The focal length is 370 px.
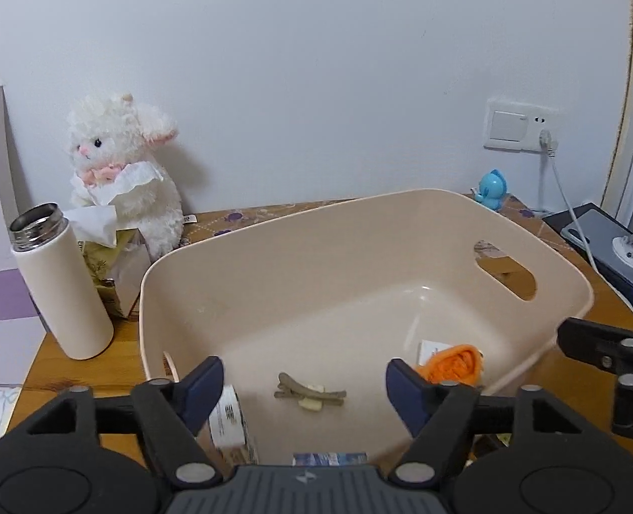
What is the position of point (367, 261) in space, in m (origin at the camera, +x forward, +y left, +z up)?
(0.364, -0.050, -0.004)

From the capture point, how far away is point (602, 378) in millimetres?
286

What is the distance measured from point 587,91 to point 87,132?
2.799ft

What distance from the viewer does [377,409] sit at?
283 mm

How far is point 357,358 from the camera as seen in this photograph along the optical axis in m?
0.328

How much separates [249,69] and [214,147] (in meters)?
0.128

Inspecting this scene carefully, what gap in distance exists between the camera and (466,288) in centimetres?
35.8

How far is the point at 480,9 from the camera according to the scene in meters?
0.454

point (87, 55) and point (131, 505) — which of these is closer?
point (131, 505)

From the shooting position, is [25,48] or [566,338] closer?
[566,338]

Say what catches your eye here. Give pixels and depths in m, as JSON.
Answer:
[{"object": "white plush lamb", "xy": [124, 173], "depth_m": 0.403}, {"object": "tissue pack", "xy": [104, 259], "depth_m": 0.363}, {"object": "grey-green hair clip", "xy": [309, 393], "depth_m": 0.288}, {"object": "white thermos", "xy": [59, 283], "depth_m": 0.276}, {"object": "white roll", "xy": [228, 421], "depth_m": 0.207}, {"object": "beige plastic bin", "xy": [285, 268], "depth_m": 0.326}]

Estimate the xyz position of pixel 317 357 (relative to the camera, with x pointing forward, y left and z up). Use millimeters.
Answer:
(331, -1, -91)

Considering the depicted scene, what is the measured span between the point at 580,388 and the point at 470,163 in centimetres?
43.7

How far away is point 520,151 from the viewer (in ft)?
1.987

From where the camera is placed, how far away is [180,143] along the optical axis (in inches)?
20.29

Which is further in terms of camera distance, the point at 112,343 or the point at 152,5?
the point at 152,5

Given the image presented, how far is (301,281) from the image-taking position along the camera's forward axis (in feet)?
1.115

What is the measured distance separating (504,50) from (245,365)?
23.90 inches
